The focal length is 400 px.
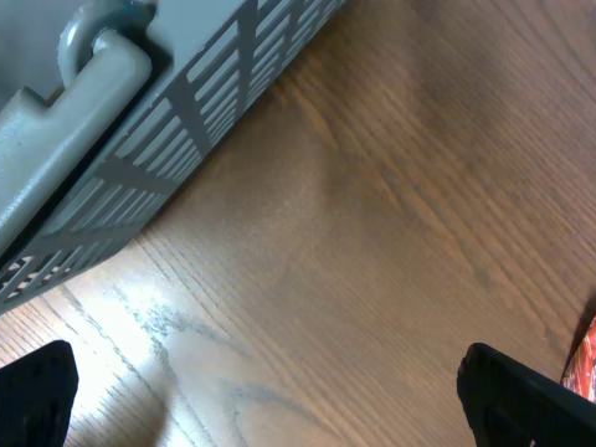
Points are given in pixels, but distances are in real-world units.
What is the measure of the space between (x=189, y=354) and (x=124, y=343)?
0.056 m

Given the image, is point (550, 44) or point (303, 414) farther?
point (550, 44)

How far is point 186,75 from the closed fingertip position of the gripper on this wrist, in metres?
0.096

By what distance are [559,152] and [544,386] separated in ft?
1.203

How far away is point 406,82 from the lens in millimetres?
363

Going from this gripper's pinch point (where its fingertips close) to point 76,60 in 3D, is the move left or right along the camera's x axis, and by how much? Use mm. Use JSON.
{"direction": "left", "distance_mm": 47}

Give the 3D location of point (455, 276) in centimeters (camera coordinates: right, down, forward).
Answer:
(13.6, 4.6, 36.3)

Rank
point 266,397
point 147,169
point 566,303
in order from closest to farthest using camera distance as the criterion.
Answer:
point 147,169 → point 266,397 → point 566,303

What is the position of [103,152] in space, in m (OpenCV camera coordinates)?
(-0.059, -0.022, 0.118)

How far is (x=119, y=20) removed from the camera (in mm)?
101

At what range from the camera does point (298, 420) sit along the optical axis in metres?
0.347

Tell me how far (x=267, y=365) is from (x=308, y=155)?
0.605ft

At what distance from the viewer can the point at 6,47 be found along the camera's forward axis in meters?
0.311

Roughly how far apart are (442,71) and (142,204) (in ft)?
0.937

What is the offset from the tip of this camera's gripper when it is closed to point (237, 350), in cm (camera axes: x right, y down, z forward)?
(-4.3, 7.5, 24.8)

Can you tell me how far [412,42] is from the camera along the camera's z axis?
1.197 feet

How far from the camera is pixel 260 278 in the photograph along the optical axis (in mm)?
346

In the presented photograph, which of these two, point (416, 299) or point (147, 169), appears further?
point (416, 299)

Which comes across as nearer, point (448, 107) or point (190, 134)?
point (190, 134)

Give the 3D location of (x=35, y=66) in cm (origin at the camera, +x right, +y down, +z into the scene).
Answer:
(-21.7, -13.0, 31.3)

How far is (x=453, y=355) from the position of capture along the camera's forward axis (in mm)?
362

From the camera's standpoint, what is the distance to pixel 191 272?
34.0 centimetres

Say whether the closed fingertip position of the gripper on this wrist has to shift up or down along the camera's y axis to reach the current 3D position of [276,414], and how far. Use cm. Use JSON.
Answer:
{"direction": "down", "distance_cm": 13.0}

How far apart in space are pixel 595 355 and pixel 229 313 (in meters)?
0.306

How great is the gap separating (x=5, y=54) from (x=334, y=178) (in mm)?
293

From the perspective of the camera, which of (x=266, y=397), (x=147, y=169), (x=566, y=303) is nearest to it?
(x=147, y=169)

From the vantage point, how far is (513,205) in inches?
14.58
